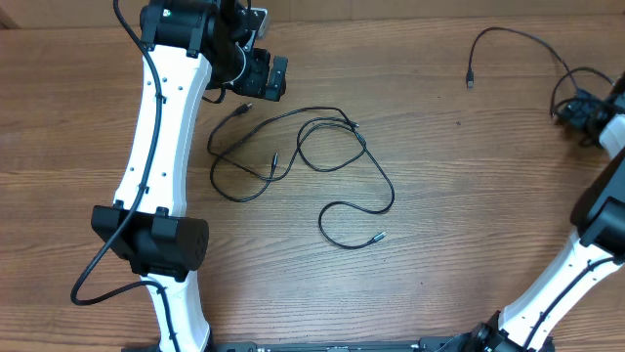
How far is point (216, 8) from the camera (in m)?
0.500
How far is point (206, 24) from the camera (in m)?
0.478
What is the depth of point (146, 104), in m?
0.470
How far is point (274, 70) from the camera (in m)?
0.660
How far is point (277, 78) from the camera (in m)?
0.657
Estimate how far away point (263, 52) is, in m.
0.645
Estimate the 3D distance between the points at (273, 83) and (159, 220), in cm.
29.2
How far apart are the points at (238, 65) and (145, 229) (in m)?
0.252
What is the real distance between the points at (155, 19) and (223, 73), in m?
0.136
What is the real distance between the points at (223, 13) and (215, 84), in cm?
12.7
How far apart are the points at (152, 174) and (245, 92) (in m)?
0.238
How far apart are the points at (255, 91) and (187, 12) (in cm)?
18.3
